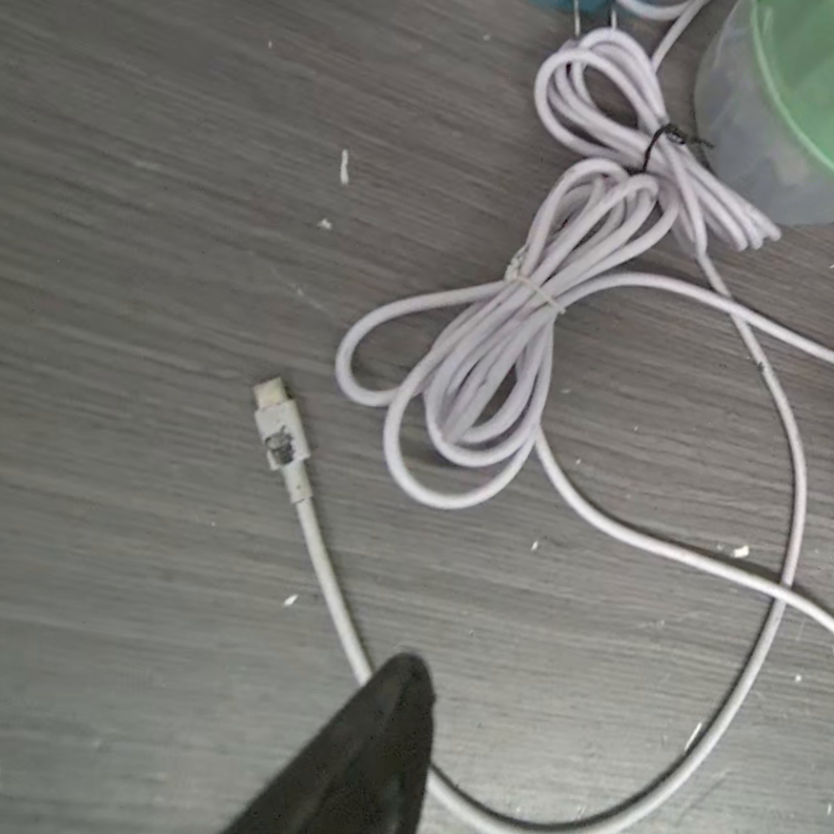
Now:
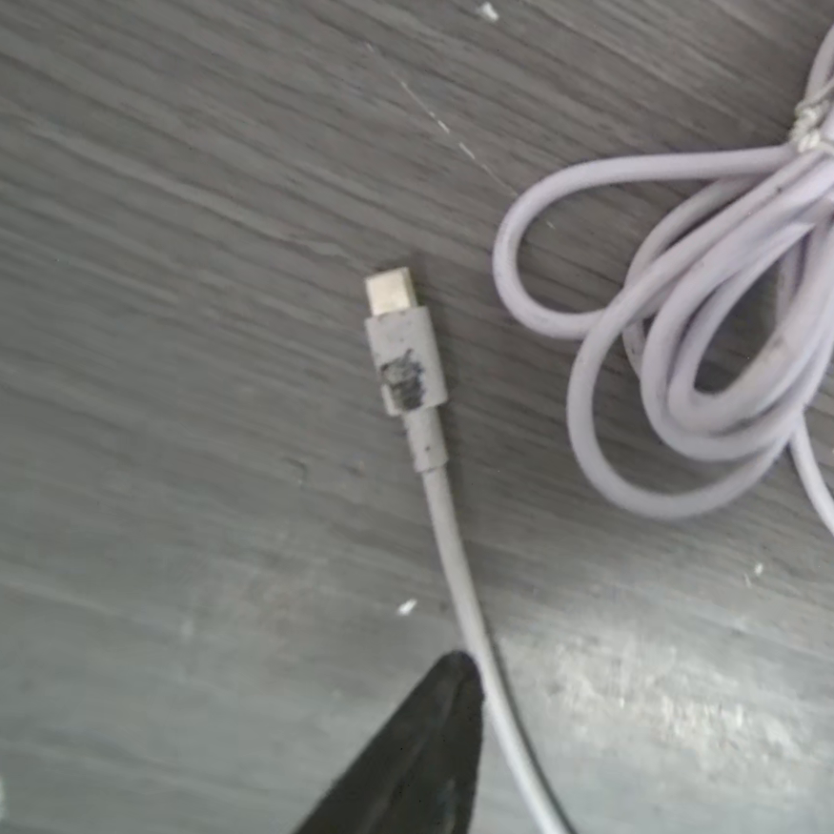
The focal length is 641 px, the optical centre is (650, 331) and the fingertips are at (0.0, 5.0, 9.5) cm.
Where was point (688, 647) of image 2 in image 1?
[491, 606]
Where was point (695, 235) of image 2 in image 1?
[451, 335]
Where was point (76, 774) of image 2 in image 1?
[52, 750]
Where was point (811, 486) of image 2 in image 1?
[556, 481]
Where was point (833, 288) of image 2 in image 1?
[540, 354]
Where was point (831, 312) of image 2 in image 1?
[539, 368]
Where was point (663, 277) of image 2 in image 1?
[434, 361]
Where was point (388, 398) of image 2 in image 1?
[270, 459]
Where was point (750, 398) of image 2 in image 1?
[500, 425]
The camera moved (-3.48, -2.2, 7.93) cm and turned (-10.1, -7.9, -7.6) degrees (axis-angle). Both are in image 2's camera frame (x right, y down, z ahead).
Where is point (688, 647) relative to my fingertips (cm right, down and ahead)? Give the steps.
Match in image 1: (491, 606)
Lens distortion: small
With the camera's turn undone = (491, 606) rotated by (10.1, 7.9, 7.6) degrees = (563, 460)
Parallax in y = 460 − 647 = -187 px
Pixels from centre = 460 − 331 = 129 px
Depth = (focal length × move down − pixels from centre × move ahead) / parallax = (641 × (-2.2) − 129 × 7.93) / (-187) = (-1410.2 − 1022.97) / (-187) = -2433.17 / (-187) = 13.0 cm
Right of the camera ≈ 0.8 cm
Down from the camera ≈ 6.0 cm
From the fingertips = (right, down, depth) − fingertips = (0.8, 6.0, 13.0) − (0.0, 5.0, 9.5) = (0.8, 1.0, 3.5) cm
Would the fingertips close on that exact spot? no
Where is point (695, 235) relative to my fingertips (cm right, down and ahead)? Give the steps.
Match in image 1: (451, 335)
Lens distortion: small
With the camera's turn undone = (451, 335) rotated by (10.1, 7.9, 7.6) degrees = (550, 202)
Parallax in x = 550 − 695 = -145 px
Pixels from centre = 550 − 650 = -100 px
Depth = (focal length × move right − pixels from centre × move ahead) / parallax = (641 × (-3.48) − (-100) × 7.93) / (-145) = (-2230.68 − (-793)) / (-145) = -1437.68 / (-145) = 9.9 cm
Right of the camera = (x − centre x) × depth / focal length = (695 − 650) × 9.9 / 641 = 0.7 cm
Down from the camera = (y − centre y) × depth / focal length = (235 − 331) × 9.9 / 641 = -1.5 cm
From the fingertips = (right, down, depth) − fingertips = (0.7, -1.5, 9.9) − (0.0, 5.0, 9.5) = (0.7, -6.5, 0.4) cm
Would the fingertips close on that exact spot? no
